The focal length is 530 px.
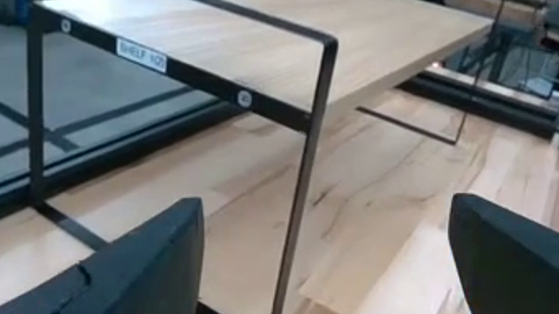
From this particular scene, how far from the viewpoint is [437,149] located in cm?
60.2

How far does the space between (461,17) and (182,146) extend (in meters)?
0.31

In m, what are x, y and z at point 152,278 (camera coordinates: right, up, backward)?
(-0.018, -0.017, -0.076)

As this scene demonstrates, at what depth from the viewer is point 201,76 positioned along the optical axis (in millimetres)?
263

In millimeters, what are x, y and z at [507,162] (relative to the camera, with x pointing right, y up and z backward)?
(259, -6, -602)

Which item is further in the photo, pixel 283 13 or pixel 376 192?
pixel 376 192

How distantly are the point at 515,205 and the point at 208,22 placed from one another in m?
0.35

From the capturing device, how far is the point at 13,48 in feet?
9.66

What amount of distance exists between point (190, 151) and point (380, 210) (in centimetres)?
18.2

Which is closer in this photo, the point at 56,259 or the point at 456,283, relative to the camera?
the point at 56,259

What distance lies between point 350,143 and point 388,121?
0.10 m

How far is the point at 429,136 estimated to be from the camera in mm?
628

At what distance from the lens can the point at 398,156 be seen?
566 millimetres

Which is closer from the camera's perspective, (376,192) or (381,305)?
(381,305)

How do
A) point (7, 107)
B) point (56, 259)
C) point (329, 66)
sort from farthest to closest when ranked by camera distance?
point (7, 107) → point (56, 259) → point (329, 66)

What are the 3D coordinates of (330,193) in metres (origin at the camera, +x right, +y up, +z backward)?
(0.045, -0.032, -0.471)

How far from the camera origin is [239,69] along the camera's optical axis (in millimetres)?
271

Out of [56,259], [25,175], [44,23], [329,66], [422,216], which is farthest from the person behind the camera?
[422,216]

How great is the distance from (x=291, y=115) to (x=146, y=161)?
0.26 meters

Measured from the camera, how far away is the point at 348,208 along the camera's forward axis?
0.46 metres

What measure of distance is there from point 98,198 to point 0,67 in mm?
2655

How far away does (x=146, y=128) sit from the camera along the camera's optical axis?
0.48 metres

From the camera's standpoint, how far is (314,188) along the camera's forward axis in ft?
1.56
